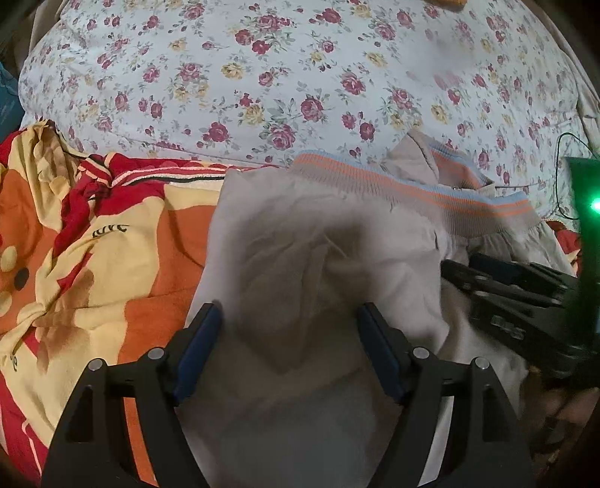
Query: How far off is the spot at pixel 247,49 from whoever took this picture?
Result: ~19.7 cm
Query: distance from the spot at pixel 224,333 to the spot at pixel 113,359?
Result: ~9.8 cm
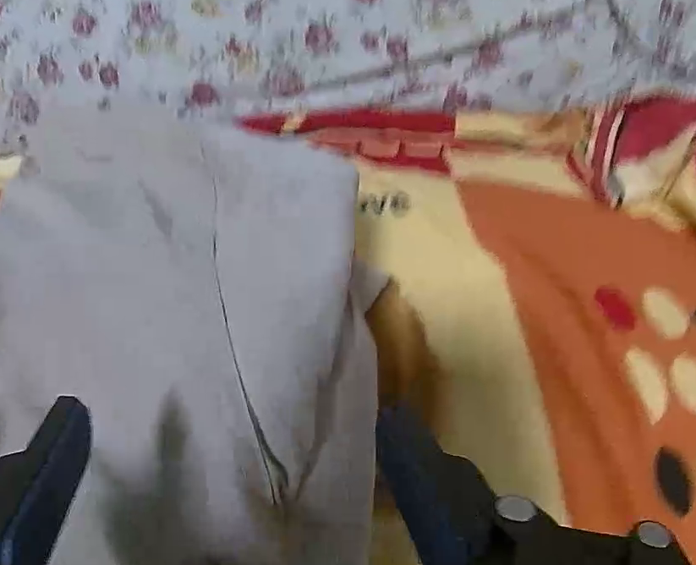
Query: How far off is the spot at pixel 452,433 from whoever took this picture?
Result: ~22.6 cm
Query: distance from the spot at pixel 144,319 to the spot at pixel 238,57?
Result: ~31.7 cm
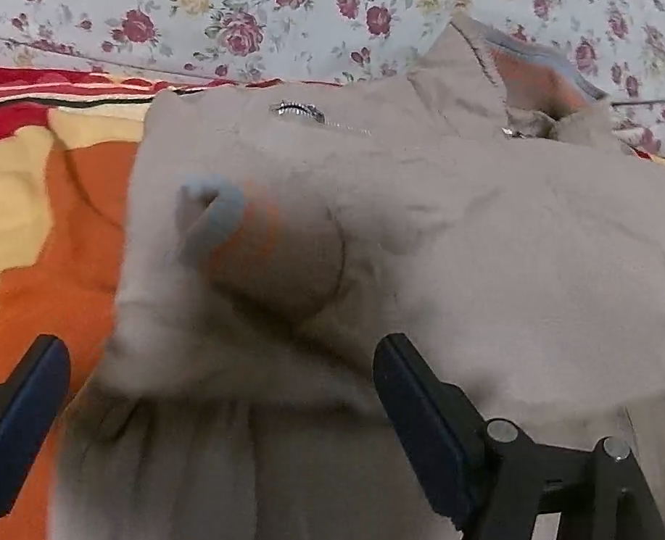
Query: How far off is the spot at pixel 60,344 from whoever took this picture?
Result: ~9.3 cm
Query: distance from the spot at pixel 492,85 to the spot at pixel 224,499?
Result: ~28.9 cm
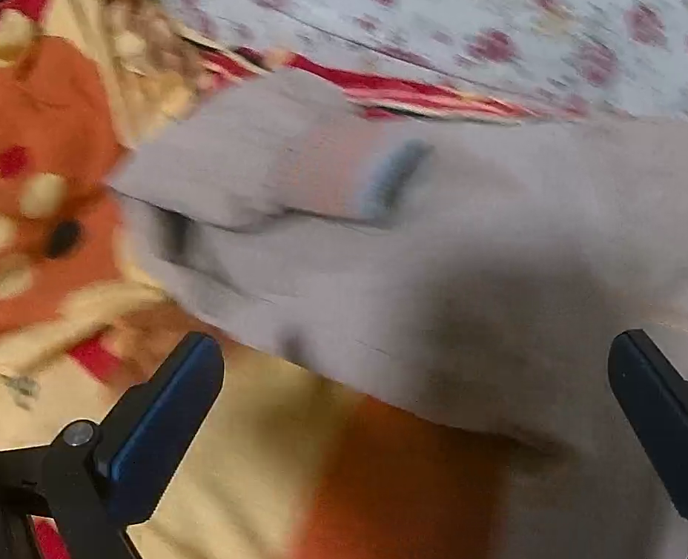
Query: How far off is the spot at pixel 461,362 from whoever took this picture?
Result: ~14.5 cm
Query: distance from the spot at pixel 461,362 to the spot at pixel 404,147?
Result: ~10.6 cm
